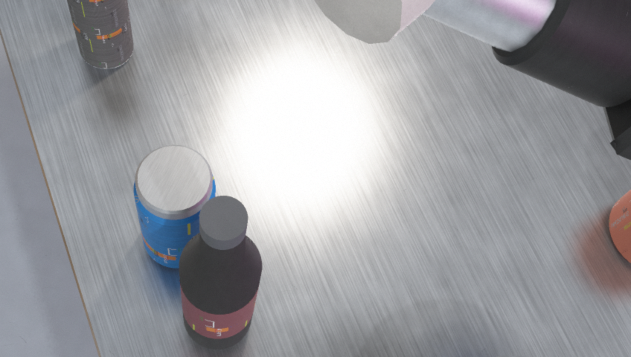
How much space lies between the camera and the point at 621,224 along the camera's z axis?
75.1 centimetres

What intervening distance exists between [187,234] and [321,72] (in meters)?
0.264

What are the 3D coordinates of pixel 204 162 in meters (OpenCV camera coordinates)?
(-0.087, -0.012, 0.612)

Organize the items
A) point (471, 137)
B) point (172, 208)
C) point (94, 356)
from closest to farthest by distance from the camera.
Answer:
point (172, 208), point (471, 137), point (94, 356)

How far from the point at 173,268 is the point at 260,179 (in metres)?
0.120

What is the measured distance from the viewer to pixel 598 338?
730mm

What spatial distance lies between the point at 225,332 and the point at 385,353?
15.5 centimetres

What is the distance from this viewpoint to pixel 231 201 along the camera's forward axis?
0.491m

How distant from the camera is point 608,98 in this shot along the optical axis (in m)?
0.374

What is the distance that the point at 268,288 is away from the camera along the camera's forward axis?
71.0 centimetres

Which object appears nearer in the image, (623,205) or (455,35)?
(623,205)

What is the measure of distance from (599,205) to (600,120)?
101 mm

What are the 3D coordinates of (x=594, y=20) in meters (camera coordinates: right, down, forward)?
(0.122, -0.069, 0.344)

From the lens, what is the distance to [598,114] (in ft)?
2.747

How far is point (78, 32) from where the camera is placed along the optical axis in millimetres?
735

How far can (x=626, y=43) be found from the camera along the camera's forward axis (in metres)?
0.352

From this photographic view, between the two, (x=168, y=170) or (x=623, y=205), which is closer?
(x=168, y=170)

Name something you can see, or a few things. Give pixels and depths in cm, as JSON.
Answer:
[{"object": "bottle", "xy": [219, 276], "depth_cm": 53.3}, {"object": "jar", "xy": [171, 199], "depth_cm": 59.6}]
